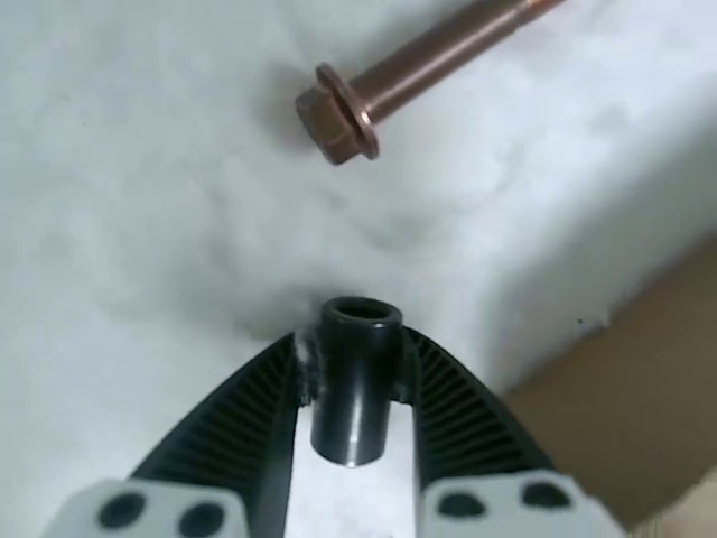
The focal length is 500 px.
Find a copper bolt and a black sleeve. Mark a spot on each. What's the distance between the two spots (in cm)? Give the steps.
Copper bolt: at (370, 95), depth ≈ 11.7 cm
Black sleeve: at (356, 395), depth ≈ 12.3 cm
Offset across the image ≈ 7.1 cm
Depth offset = 12.3 - 11.7 = 0.6 cm
Straight-line distance = √(offset across the image² + depth offset²) = √(7.1² + 0.6²) = 7.1 cm
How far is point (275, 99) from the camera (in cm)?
12.7
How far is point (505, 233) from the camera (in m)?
0.147
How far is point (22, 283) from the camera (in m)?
0.132
